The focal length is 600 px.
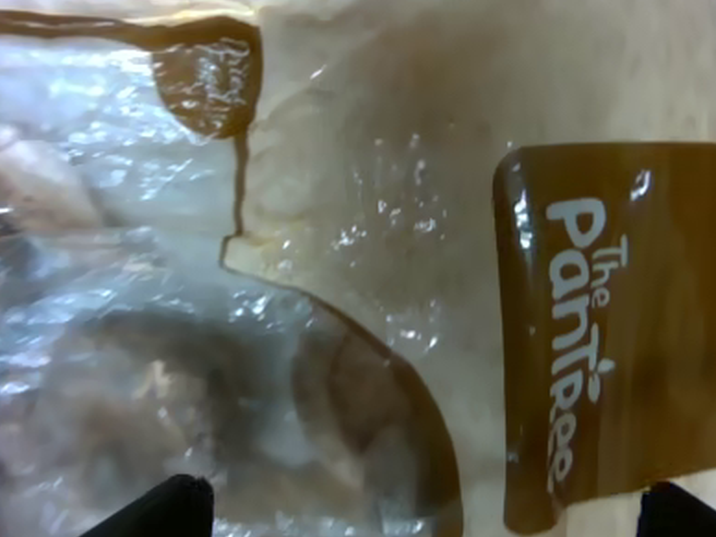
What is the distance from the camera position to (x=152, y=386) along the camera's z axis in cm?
11.9

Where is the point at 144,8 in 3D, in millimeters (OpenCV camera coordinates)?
(-37, -46, 112)

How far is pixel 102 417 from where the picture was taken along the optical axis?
12.0 centimetres

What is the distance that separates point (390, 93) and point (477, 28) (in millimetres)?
18

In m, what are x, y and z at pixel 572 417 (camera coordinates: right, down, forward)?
(0.040, 0.028, 0.107)

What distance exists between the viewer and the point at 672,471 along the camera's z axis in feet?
0.375

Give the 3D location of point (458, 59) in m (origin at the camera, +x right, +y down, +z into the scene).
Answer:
(0.017, -0.036, 0.102)

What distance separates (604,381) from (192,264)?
80 mm

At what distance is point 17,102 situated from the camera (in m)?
0.114

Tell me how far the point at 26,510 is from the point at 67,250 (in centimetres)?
5.4

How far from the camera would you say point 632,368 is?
0.354ft

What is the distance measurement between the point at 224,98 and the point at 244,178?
0.014 metres

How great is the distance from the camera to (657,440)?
0.112 meters

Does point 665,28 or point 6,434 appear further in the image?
point 6,434

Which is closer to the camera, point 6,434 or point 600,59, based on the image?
point 600,59

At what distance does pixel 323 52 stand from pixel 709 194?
0.244ft

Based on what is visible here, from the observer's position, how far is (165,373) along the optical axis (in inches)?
4.65

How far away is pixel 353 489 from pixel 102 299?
59mm

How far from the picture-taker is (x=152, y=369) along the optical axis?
118 mm

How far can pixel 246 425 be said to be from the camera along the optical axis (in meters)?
0.117
